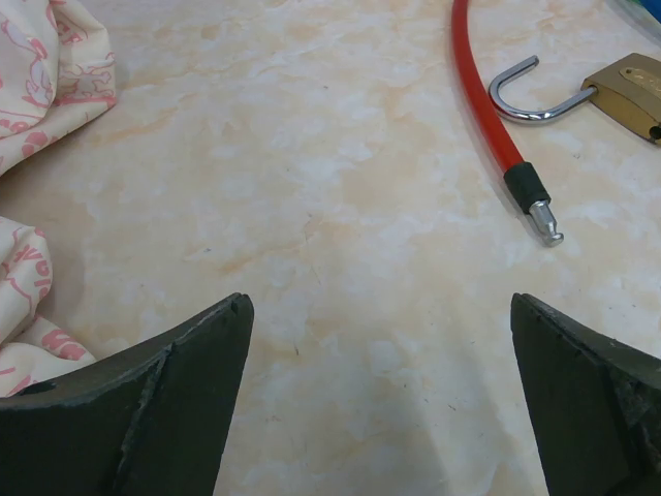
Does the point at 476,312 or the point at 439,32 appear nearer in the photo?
the point at 476,312

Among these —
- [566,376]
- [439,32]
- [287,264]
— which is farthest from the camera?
[439,32]

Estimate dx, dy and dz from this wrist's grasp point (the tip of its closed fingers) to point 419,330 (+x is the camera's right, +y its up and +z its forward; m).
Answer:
(0.026, -0.020, 0.061)

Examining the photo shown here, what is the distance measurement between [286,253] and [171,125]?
0.13 metres

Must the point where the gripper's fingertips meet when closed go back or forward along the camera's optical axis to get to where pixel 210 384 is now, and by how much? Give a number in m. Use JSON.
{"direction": "back", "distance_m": 0.031}

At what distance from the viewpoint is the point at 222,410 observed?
0.13 m

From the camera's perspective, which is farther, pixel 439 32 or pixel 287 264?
pixel 439 32

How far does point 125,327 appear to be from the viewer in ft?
0.75

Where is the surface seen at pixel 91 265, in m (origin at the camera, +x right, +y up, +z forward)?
(-0.126, -0.009, 0.251)

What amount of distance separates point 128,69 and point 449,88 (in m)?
0.23

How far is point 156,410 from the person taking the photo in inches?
3.59

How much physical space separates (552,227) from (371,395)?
12.5cm

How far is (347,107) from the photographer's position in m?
0.30

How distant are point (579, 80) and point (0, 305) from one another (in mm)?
351

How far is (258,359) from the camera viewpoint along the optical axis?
211 millimetres

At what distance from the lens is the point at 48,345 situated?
202 mm

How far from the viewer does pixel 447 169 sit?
0.26m

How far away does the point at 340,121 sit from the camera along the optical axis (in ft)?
0.96

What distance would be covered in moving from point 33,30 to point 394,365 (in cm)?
26.7

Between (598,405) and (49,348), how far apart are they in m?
0.21

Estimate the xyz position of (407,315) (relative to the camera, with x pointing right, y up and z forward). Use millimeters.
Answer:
(38, -33, 214)

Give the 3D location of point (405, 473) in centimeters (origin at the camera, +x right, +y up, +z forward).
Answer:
(3.0, -9.1, 17.7)

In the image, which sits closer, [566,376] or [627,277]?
[566,376]

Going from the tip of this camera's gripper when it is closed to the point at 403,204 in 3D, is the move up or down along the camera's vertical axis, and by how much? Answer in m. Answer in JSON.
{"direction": "up", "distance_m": 0.044}

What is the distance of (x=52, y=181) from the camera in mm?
287

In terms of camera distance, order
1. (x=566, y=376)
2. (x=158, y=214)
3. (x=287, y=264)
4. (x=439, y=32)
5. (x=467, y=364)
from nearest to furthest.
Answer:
(x=566, y=376), (x=467, y=364), (x=287, y=264), (x=158, y=214), (x=439, y=32)

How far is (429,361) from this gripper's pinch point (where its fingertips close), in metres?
0.07
